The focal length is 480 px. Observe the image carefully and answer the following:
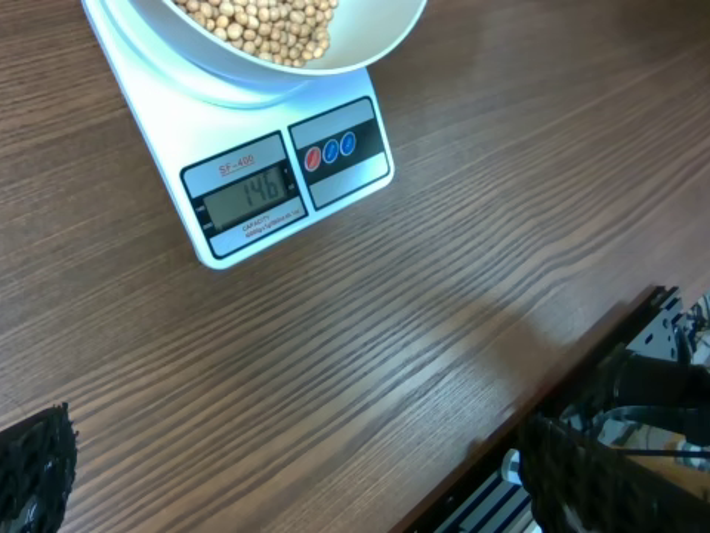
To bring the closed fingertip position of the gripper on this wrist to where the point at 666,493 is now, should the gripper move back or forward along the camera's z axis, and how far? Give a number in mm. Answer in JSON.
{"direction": "back", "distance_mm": 26}

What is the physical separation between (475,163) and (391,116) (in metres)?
0.09

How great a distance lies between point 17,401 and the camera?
0.23 meters

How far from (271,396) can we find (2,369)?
15.1cm

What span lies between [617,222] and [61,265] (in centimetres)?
51.7

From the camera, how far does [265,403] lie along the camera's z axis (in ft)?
1.00

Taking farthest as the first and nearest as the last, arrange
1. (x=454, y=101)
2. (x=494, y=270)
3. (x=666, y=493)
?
(x=494, y=270)
(x=454, y=101)
(x=666, y=493)

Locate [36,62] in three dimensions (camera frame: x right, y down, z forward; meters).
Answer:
(-0.161, -0.103, 0.227)

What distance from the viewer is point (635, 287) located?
1.798 ft

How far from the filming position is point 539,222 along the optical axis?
45.4 centimetres

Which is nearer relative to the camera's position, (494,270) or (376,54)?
(376,54)

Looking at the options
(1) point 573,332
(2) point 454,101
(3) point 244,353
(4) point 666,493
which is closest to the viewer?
(4) point 666,493

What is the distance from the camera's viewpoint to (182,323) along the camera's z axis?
272 mm

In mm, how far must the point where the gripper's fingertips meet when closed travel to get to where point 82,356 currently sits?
200

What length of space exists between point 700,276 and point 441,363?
43.6cm

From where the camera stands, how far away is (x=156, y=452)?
0.27 meters

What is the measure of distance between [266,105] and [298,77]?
0.07m

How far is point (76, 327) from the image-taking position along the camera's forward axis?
0.24m

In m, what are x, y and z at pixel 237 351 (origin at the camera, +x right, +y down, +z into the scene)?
(-0.073, 0.053, 0.292)

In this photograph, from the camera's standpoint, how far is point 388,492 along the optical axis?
0.36m

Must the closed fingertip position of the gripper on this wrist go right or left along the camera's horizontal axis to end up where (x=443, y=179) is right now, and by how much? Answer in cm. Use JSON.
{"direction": "right", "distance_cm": 7.8}

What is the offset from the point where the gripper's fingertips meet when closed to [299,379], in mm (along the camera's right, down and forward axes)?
(-27, 41, 223)

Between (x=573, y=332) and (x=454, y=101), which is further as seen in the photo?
(x=573, y=332)

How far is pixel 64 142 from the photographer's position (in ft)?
0.77

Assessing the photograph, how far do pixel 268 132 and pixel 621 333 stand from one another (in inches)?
16.67

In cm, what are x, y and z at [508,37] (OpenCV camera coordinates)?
(13.0, -19.6, 42.4)
